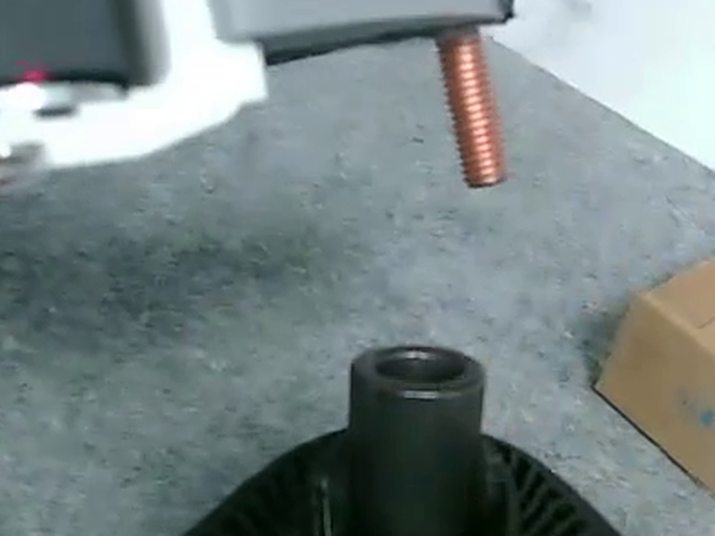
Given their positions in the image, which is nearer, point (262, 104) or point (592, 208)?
point (592, 208)

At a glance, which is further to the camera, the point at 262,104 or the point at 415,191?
the point at 262,104

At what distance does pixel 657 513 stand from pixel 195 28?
244 millimetres

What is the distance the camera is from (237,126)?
444 millimetres

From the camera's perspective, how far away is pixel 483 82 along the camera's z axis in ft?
0.486

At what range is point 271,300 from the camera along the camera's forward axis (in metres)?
0.336

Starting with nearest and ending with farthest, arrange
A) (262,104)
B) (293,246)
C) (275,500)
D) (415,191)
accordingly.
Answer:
(275,500) < (293,246) < (415,191) < (262,104)

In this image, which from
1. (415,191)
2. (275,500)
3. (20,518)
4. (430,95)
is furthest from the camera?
(430,95)

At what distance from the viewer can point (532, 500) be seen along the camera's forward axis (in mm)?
108

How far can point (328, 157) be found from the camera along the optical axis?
0.433m

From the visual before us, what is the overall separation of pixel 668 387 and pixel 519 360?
6.3 centimetres

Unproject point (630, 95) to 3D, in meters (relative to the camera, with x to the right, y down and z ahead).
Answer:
(0.179, -0.114, 0.528)

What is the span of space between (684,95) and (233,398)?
0.356 m

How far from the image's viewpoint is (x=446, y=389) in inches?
4.14

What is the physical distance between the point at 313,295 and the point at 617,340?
12.4 centimetres

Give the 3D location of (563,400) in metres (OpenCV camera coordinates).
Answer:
(0.080, 0.052, 0.312)

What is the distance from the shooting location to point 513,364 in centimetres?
32.5

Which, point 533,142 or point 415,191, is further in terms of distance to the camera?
point 533,142

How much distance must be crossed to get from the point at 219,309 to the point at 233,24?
0.241m

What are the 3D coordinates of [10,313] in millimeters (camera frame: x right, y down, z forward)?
(-123, 17, 312)

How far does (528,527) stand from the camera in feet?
0.337

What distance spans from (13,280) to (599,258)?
0.256m

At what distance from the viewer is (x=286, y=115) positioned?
0.461 m
